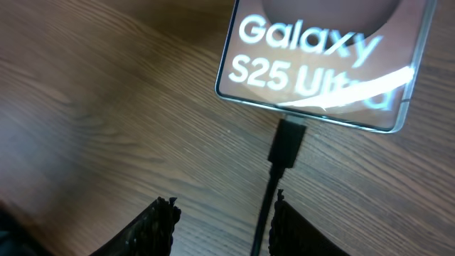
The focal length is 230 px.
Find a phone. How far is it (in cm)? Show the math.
Location: (321, 59)
Opposite edges: (229, 30), (417, 68)
Span in the image = √((417 − 229)² + (68 − 30)²) = 192 px
Actual span ≈ 7.8 cm
Distance from the camera = focal length × actual span / span in the image = 230 × 7.8 / 192 = 9.3 cm
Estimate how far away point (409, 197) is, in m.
0.259
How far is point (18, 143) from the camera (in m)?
0.379
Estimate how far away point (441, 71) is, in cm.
26.9
